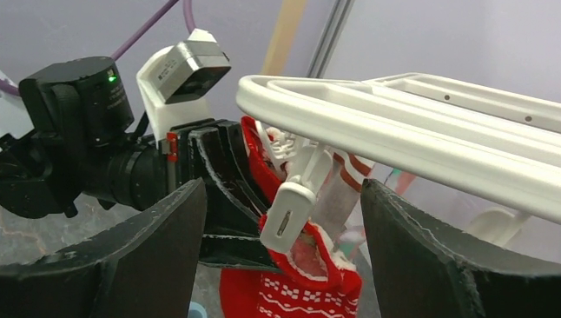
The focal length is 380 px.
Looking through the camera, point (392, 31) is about 733 millimetres away.
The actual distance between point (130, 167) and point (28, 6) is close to 538 millimetres.
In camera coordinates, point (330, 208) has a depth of 240 millimetres.
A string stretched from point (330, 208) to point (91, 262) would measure 183 millimetres.
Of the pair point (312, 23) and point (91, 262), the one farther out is point (312, 23).
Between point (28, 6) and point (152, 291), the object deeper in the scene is point (28, 6).
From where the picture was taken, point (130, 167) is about 289 millimetres away.
